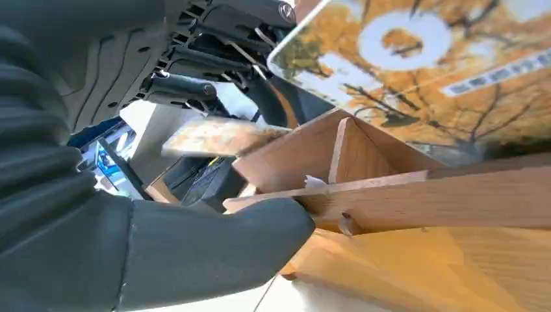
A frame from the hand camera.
camera range to the spot at column 212, row 184	45.3 centimetres
